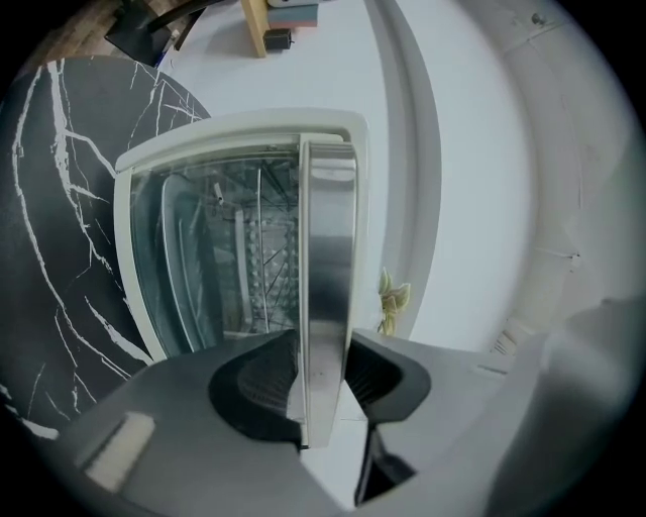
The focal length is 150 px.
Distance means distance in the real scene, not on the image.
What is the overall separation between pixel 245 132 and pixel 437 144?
2.459ft

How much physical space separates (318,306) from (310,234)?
33mm

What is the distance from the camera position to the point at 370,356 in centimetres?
6.3

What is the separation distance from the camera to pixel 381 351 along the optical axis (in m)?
0.060

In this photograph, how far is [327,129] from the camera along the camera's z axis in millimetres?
85

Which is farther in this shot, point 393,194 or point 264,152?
point 393,194

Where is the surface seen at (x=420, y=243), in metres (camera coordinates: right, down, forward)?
(0.476, -0.055, 0.633)

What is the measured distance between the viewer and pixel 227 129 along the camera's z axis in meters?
0.078

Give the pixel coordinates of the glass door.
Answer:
(202,251)

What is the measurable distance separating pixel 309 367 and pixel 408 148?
0.867m

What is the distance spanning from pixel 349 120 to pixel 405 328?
91.4 centimetres

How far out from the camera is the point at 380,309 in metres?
0.167

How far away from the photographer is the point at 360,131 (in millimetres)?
85

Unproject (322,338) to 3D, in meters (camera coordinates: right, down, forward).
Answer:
(0.002, 0.042, 0.072)

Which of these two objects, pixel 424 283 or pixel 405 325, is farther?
pixel 405 325

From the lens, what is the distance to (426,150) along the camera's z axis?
51.8cm

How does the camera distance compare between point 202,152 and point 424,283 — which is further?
point 424,283

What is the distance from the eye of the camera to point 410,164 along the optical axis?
0.591 metres

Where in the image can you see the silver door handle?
(329, 221)
